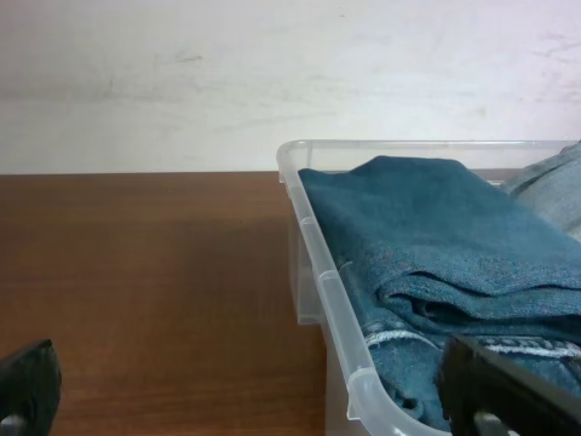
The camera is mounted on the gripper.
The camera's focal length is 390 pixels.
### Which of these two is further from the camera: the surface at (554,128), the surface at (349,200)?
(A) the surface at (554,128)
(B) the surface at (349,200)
(A)

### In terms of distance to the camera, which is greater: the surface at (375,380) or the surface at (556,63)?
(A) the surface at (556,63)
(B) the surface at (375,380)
(A)

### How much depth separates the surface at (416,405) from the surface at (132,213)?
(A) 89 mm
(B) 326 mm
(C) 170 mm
(B)

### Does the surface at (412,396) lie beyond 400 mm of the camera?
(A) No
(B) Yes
(A)

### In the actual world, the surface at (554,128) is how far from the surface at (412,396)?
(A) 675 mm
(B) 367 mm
(A)

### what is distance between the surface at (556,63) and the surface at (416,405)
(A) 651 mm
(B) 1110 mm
(A)

